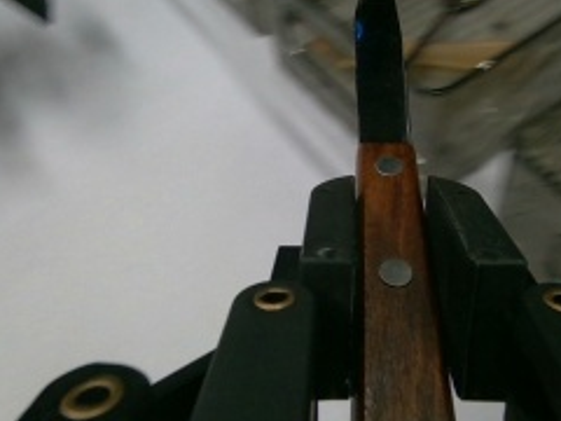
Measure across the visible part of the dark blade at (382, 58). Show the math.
Real size ~ 1.2 cm
Edge pixels: (357, 60), (403, 57)
Apparent size = sqrt((403 - 357)**2 + (60 - 57)**2) = 46 px
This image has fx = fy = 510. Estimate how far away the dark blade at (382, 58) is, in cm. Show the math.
Depth = focal length * real size / apparent size = 510 * 1.2 / 46 = 13.3 cm
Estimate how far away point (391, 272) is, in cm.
7.9
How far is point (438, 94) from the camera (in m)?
0.198
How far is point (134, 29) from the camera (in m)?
0.378
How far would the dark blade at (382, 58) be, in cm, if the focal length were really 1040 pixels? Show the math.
Depth = focal length * real size / apparent size = 1040 * 1.2 / 46 = 27.1 cm
